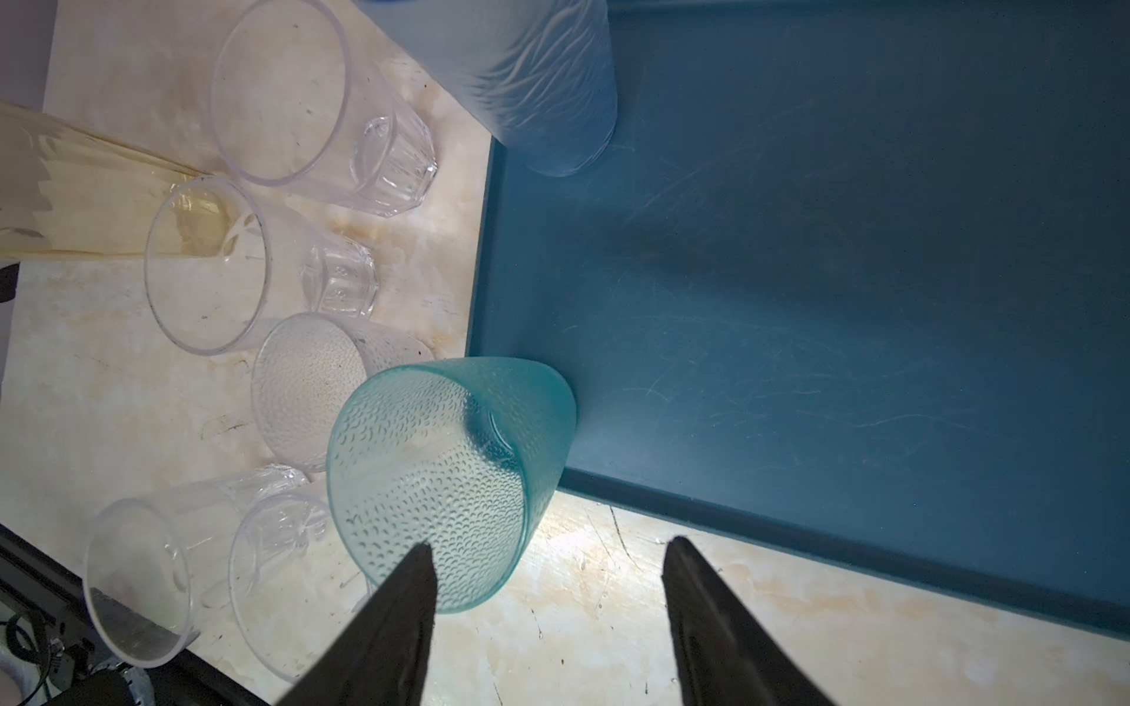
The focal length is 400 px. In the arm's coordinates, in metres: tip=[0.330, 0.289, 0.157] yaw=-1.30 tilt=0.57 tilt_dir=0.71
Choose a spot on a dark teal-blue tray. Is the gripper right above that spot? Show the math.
Dark teal-blue tray: at (857, 276)
Spot straight below the gripper: (616, 446)
Error right in the image ≈ 0.121 m
Error up in the image ≈ 0.087 m
Image right, in the arm's axes = (cos(yaw), sin(yaw)) = (cos(-1.30), sin(-1.30)) = (0.267, -0.964)
Image up, in the arm's axes = (-sin(yaw), cos(yaw)) = (0.964, 0.267)
Move = error right × image right + error up × image up = 0.121 × (0.267, -0.964) + 0.087 × (0.964, 0.267) = (0.116, -0.093) m
Target = tip + move = (0.330, 0.289) + (0.116, -0.093) = (0.446, 0.196) m
Distance to move = √(0.116² + (-0.093)²) = 0.149 m
Lined up (within 0.02 m)? 0.149 ≥ 0.02, so no
